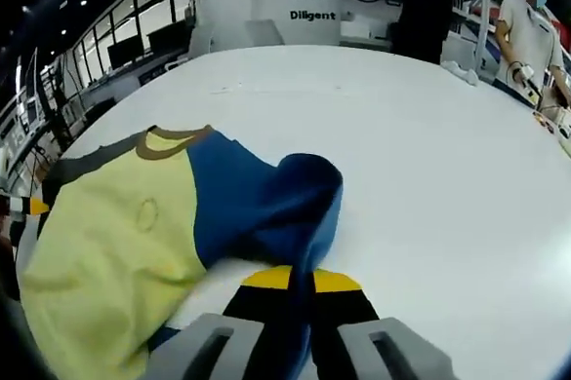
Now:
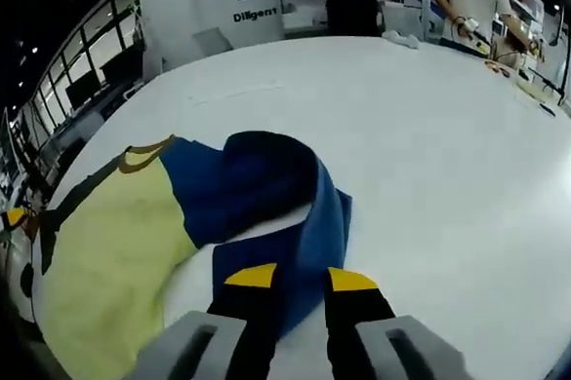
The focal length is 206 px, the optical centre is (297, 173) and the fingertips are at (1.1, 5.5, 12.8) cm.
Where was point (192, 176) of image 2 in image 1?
[222, 182]
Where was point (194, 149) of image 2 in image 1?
[233, 151]
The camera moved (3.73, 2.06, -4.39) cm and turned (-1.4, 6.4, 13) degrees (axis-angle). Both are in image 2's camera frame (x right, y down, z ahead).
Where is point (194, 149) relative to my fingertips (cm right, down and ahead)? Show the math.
Match in image 1: (233, 151)
Lens distortion: too large to triangulate
Depth ~ 25.2 cm
Right of the camera ~ -13.8 cm
Down from the camera ~ -3.3 cm
Offset = (right, down, depth) - fingertips = (-13.8, -3.3, 25.2) - (1.1, 5.5, 12.8) = (-14.9, -8.8, 12.4) cm
Between the fingers? no
